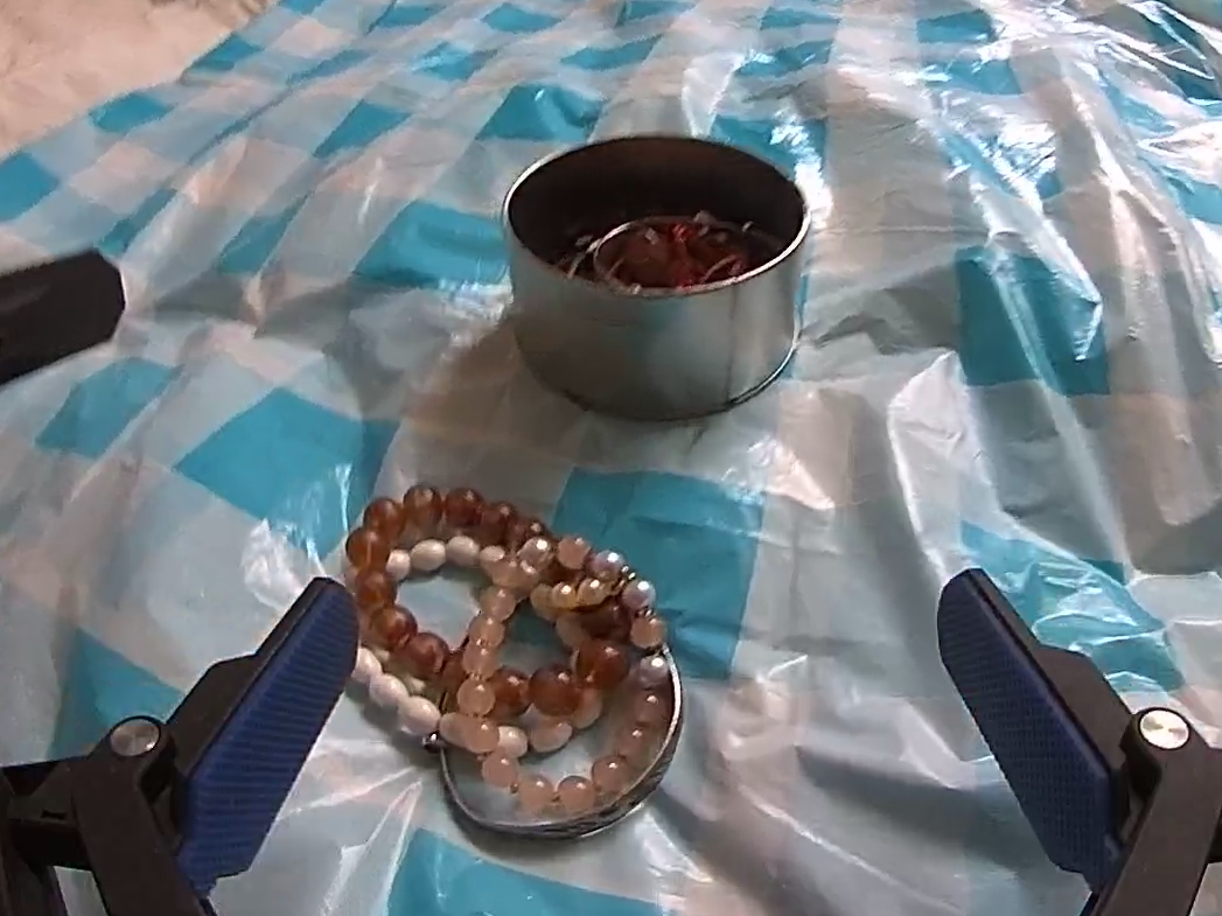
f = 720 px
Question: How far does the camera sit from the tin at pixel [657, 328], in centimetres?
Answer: Maybe 20 cm.

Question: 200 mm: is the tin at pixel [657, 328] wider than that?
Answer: no

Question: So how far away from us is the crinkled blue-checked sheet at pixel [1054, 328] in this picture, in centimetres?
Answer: I'd say 21 cm.

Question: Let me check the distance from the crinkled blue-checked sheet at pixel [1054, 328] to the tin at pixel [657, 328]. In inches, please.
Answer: I get 5 in.

